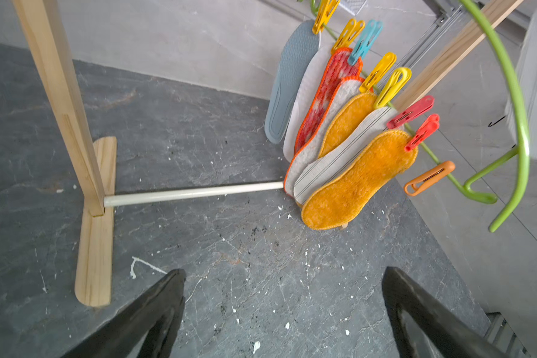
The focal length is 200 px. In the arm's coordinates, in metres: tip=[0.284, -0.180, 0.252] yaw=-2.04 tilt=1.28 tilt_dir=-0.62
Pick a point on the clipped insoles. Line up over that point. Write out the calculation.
Clipped insoles: at (356, 188)
Spot straight below the gripper: (199, 342)
Offset right in the image ≈ 0.165 m
Offset up in the image ≈ 0.169 m
Image right, in the arm's axes = (cos(yaw), sin(yaw)) = (cos(-2.04), sin(-2.04)) = (-0.452, -0.892)
Image up, in the arm's axes = (-sin(yaw), cos(yaw)) = (0.892, -0.452)
Move = offset right × image right + offset up × image up = 0.165 × (-0.452, -0.892) + 0.169 × (0.892, -0.452) = (0.076, -0.224) m
New position = tip + move = (0.284, -0.180) + (0.076, -0.224) = (0.360, -0.404) m
Distance to move = √(0.076² + (-0.224)²) = 0.237 m
Lined up before moving (within 0.02 m)? 0.237 ≥ 0.02, so no
